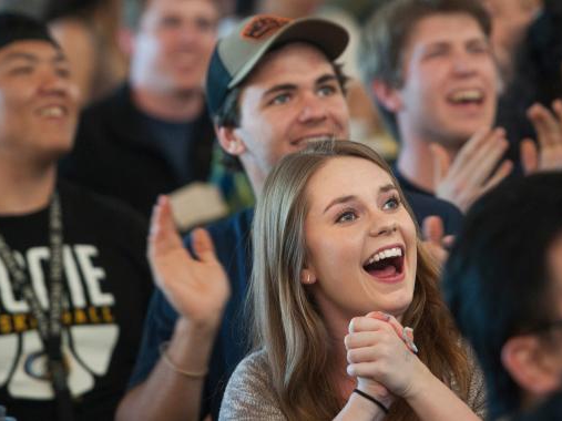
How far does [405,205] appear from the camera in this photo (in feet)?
19.4

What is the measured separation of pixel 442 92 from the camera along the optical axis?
8.35 m

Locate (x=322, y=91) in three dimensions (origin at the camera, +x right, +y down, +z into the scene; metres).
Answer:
(0.11, -0.31, 7.45)

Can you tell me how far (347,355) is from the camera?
5.27 m

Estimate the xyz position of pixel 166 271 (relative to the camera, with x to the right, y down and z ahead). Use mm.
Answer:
(-264, 142, 6701)

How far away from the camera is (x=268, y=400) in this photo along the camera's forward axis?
5.50 metres

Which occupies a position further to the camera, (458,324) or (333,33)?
(333,33)

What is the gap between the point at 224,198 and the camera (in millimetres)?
10497

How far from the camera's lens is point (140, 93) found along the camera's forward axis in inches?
431

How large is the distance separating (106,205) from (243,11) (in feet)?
19.9

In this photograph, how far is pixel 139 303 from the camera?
318 inches

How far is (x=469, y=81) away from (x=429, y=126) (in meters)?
0.18

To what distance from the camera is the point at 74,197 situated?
8.39 meters

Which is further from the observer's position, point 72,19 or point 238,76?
point 72,19

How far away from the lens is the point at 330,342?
5804 millimetres

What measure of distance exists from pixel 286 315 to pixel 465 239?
1595mm

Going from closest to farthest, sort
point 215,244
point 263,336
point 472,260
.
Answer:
point 472,260 < point 263,336 < point 215,244

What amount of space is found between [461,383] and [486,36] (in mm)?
3310

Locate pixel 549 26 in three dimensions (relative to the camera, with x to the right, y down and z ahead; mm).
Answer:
(834, -574, 9011)

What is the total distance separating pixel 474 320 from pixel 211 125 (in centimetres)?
685

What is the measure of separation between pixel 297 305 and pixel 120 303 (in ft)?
7.54

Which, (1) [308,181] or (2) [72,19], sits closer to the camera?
(1) [308,181]

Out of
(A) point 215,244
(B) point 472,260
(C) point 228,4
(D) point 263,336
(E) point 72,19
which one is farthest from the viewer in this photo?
(C) point 228,4
